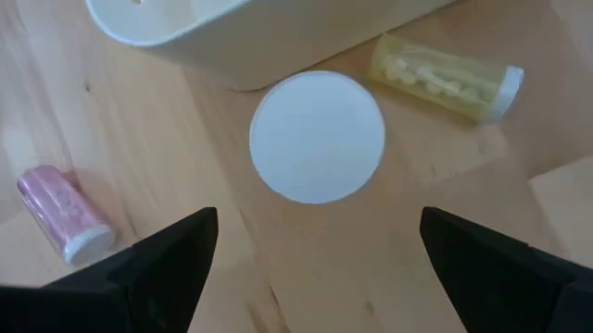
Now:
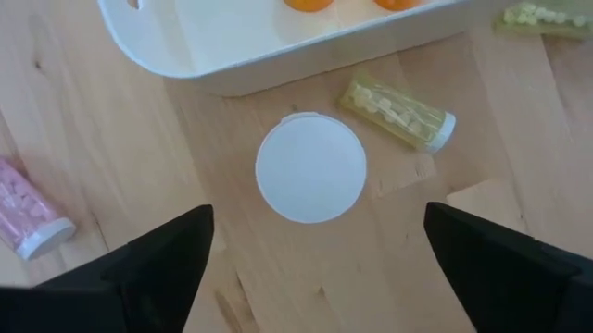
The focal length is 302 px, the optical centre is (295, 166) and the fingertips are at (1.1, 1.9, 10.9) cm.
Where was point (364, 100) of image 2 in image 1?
[398, 71]
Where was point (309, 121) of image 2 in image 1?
[310, 79]
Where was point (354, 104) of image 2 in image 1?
[386, 76]
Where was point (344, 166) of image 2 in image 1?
[354, 130]
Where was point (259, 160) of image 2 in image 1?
[252, 135]
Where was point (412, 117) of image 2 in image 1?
[465, 81]
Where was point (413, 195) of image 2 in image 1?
[480, 180]
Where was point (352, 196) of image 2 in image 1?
[369, 169]
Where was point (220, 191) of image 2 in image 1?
[247, 191]
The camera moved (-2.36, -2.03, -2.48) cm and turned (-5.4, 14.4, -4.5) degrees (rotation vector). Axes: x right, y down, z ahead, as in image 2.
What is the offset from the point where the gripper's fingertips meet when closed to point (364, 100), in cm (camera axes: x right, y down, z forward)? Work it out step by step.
In image 1: (398, 71)
Lens distortion: small
Corrected for the turn = (398, 71) rotated by (5.4, -14.4, 4.5) degrees = (328, 50)
Shift in y = 50 - 100 = -50 px
Pixels from centre = 50 - 166 = -116 px
Depth = (focal length × move down - pixels from centre × move ahead) / shift = (302 × (-2.03) - (-116) × (-2.48)) / (-50) = (-613.06 - 287.68) / (-50) = -900.74 / (-50) = 18.0 cm
Right of the camera = (x - centre x) × depth / focal length = (364 - 295) × 18.0 / 302 = 4.1 cm
Down from the camera = (y - centre y) × depth / focal length = (100 - 166) × 18.0 / 302 = -3.9 cm
From the fingertips = (right, down, depth) - fingertips = (4.1, -3.9, 18.0) - (1.1, 1.9, 10.9) = (3.0, -5.8, 7.1) cm
Between the fingers? no
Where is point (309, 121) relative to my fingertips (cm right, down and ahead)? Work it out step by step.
In image 1: (310, 79)
Lens distortion: small
Corrected for the turn = (310, 79) rotated by (5.4, -14.4, 4.5) degrees = (241, 44)
Shift in y = 44 - 121 = -77 px
Pixels from centre = 44 - 166 = -122 px
Depth = (focal length × move down - pixels from centre × move ahead) / shift = (302 × (-2.03) - (-122) × (-2.48)) / (-77) = (-613.06 - 302.56) / (-77) = -915.62 / (-77) = 11.9 cm
Right of the camera = (x - centre x) × depth / focal length = (309 - 295) × 11.9 / 302 = 0.6 cm
Down from the camera = (y - centre y) × depth / focal length = (121 - 166) × 11.9 / 302 = -1.8 cm
From the fingertips = (right, down, depth) - fingertips = (0.6, -1.8, 11.9) - (1.1, 1.9, 10.9) = (-0.5, -3.7, 1.0) cm
Between the fingers? no
